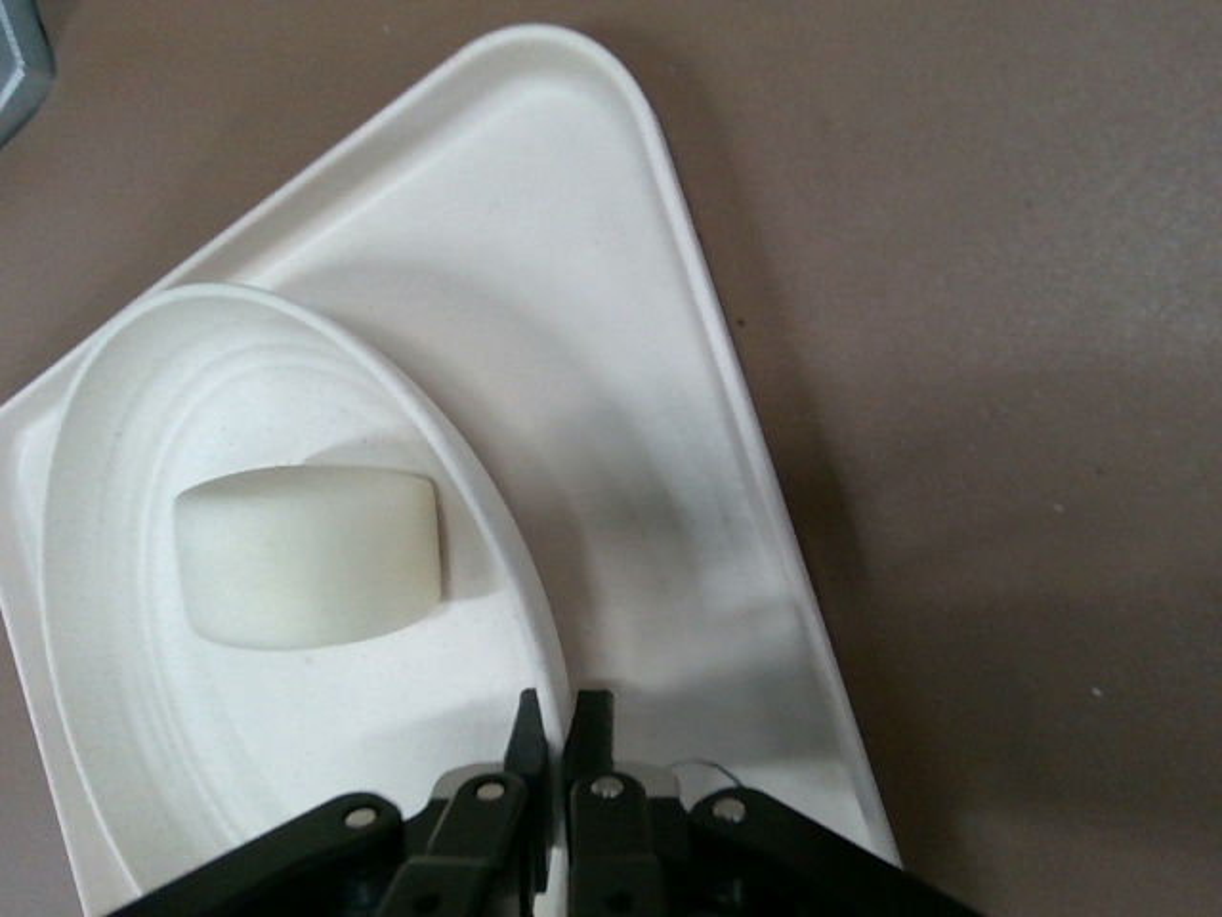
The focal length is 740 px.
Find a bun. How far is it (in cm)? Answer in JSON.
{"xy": [308, 554], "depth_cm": 15.5}
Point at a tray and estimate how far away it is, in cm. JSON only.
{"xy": [573, 287], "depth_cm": 16.1}
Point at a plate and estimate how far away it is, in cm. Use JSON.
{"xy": [96, 631], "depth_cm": 23.4}
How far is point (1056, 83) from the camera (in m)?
0.117
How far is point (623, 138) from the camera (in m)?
0.151
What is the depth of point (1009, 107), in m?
0.121
